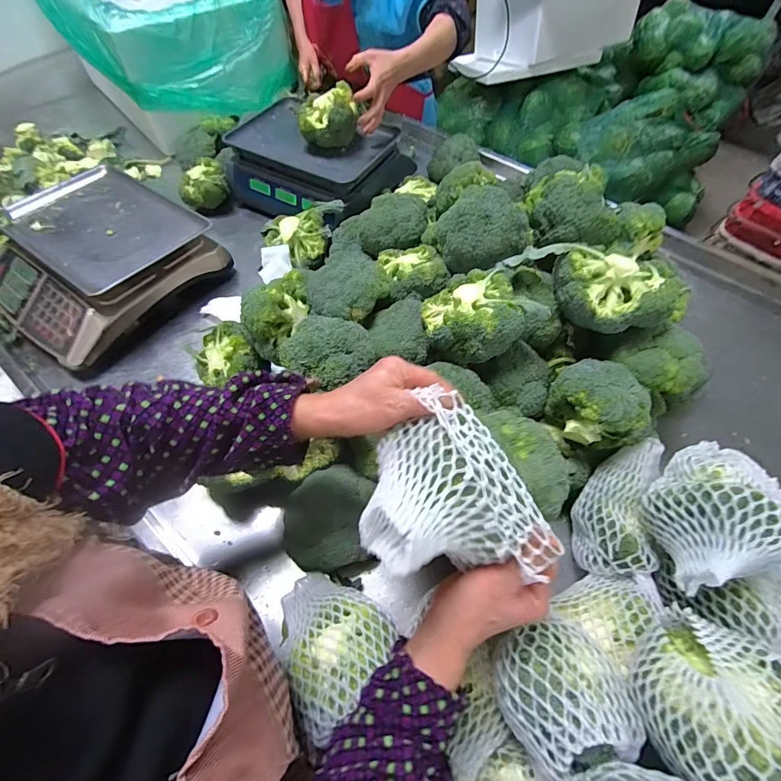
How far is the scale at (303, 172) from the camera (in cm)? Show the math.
Edge pixels: (224, 144), (416, 165)
Physical span ≈ 45.8 cm
Apparent span = √((416 - 224)² + (165 - 144)²) = 193 px
Focal length ≈ 390 px
Depth = focal length × physical span / apparent span = 390 × 45.8 / 193 = 92.5 cm
